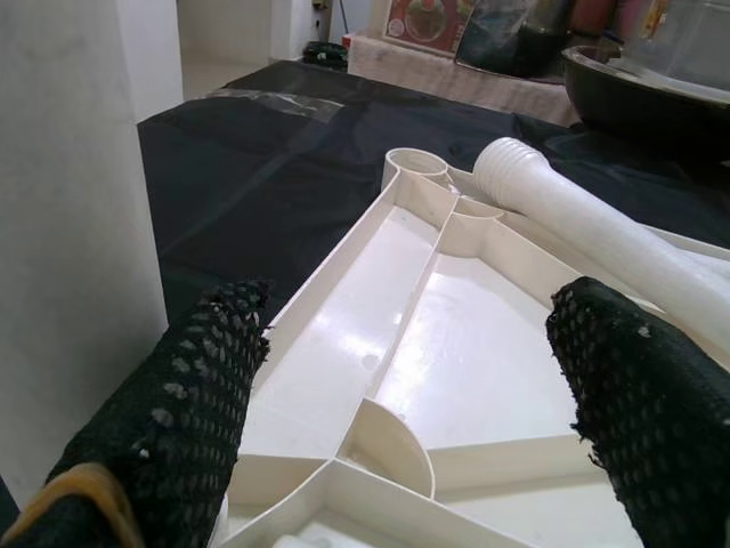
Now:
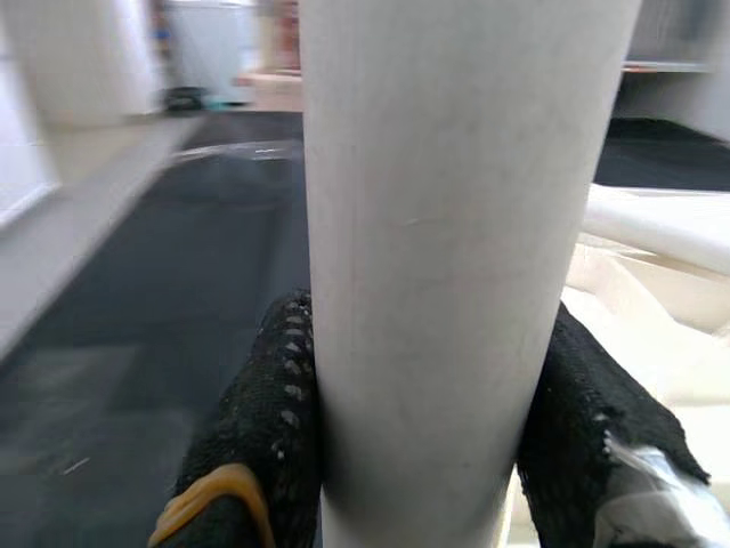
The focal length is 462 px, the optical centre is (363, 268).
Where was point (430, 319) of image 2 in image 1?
out of view
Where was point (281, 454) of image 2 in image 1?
on the gripper
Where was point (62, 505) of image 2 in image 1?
out of view
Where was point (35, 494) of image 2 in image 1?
out of view
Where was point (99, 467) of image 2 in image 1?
out of view
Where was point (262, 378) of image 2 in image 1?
on the gripper
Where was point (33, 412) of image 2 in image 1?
out of view
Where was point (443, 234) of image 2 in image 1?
out of view
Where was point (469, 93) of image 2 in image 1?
out of view
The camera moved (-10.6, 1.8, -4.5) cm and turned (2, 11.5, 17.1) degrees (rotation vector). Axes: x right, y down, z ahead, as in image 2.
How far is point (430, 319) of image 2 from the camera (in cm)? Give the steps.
In image 1: out of view, so can't triangulate
Depth ≈ 5.4 cm
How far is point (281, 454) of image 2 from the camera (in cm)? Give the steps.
In image 1: it moves with the camera, so can't triangulate
Depth ≈ 5.5 cm
